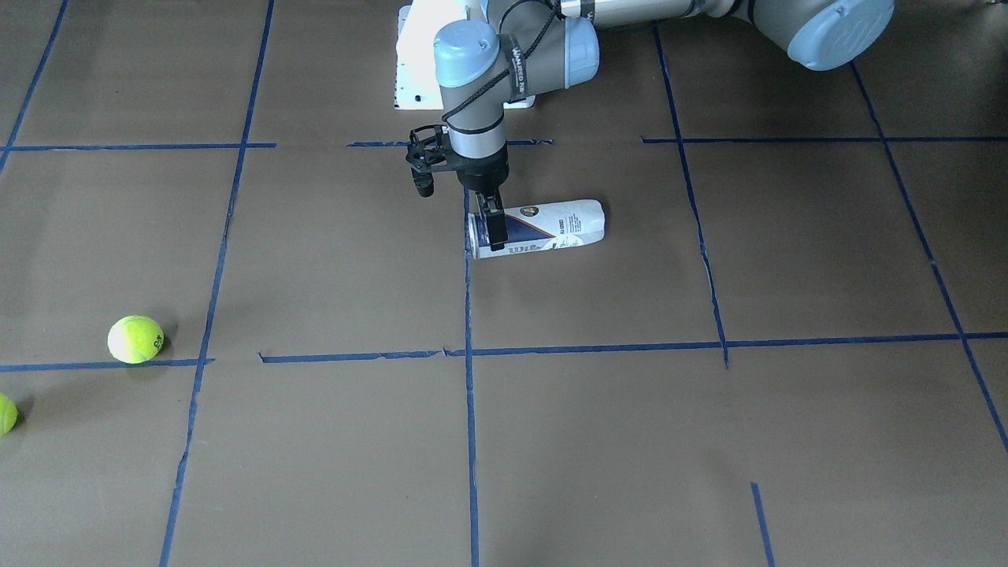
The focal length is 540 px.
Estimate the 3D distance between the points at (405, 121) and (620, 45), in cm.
47.6
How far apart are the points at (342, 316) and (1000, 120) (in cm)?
130.8
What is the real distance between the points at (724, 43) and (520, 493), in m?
0.98
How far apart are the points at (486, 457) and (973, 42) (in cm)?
135.4
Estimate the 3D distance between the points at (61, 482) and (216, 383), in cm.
22.5
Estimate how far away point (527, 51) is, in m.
0.62
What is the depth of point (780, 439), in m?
0.80
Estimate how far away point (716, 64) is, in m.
1.11
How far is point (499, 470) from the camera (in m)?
0.77
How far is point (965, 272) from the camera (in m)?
0.93
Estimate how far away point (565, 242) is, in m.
0.88
